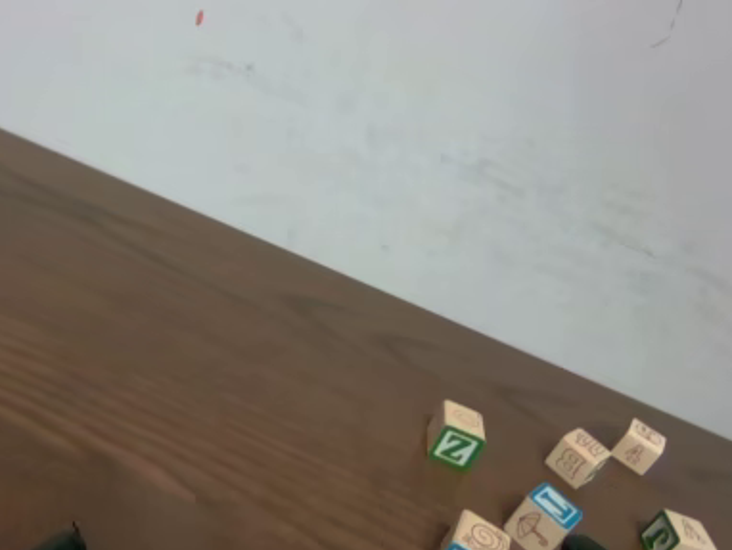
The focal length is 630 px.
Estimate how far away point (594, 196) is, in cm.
55.4
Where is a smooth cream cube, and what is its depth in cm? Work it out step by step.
Position in the image: (579, 457)
Opposite edges: (561, 478), (593, 439)
Span in the image = √((593 - 561)² + (478 - 439)²) = 50 px
Physical span ≈ 3.7 cm
Depth = focal length · physical span / span in the image = 630 · 3.7 / 50 = 46.6 cm
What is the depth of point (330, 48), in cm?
52.9
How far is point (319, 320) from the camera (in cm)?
52.4
